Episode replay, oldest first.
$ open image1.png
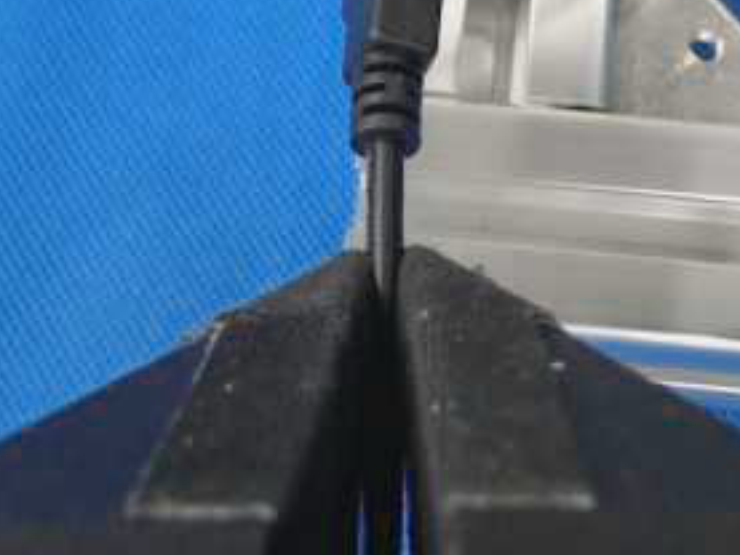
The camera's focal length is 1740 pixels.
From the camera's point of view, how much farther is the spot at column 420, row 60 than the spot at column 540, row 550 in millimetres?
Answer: 85 mm
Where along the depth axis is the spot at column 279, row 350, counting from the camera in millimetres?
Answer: 118 mm
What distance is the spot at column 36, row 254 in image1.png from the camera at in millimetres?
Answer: 243 mm
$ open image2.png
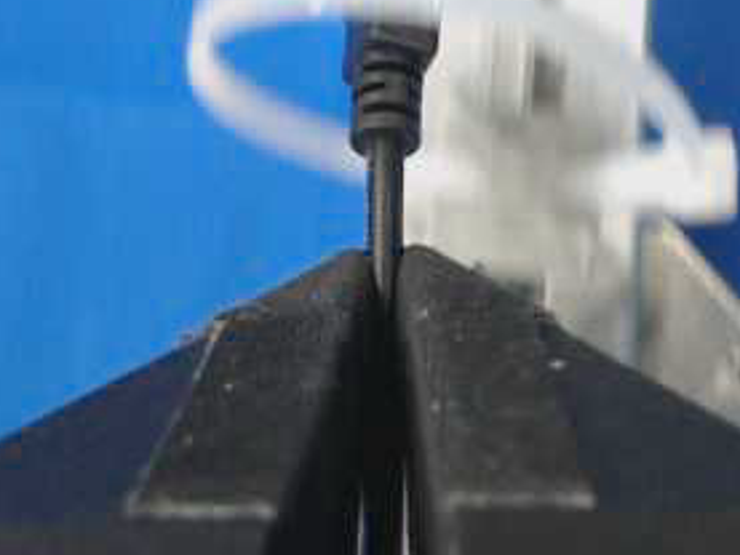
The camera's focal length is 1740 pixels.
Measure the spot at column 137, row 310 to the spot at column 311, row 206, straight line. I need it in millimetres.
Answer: 27 mm
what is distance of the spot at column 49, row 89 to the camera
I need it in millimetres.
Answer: 243 mm
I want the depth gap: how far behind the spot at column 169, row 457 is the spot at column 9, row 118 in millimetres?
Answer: 150 mm
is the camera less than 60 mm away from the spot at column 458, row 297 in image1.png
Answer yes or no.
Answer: No
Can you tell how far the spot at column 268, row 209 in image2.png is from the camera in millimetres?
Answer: 236 mm
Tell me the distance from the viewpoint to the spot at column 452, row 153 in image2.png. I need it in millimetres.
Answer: 201 mm
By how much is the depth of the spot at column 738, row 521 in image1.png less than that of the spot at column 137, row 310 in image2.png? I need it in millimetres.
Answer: 150 mm
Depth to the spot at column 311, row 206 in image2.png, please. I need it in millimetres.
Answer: 236 mm
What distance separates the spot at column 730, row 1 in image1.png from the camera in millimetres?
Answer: 251 mm
